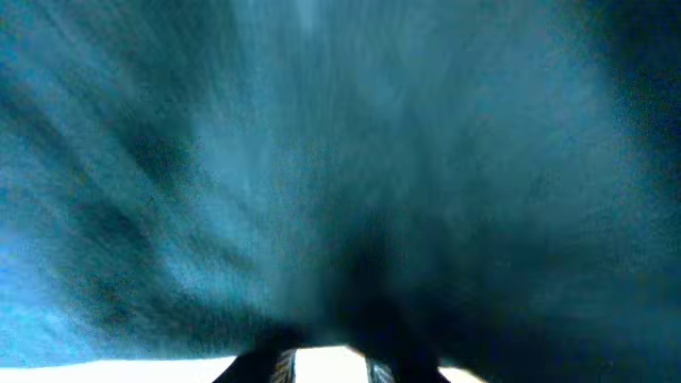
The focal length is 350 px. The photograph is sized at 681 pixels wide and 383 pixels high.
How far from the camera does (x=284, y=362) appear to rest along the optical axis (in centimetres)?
8.1
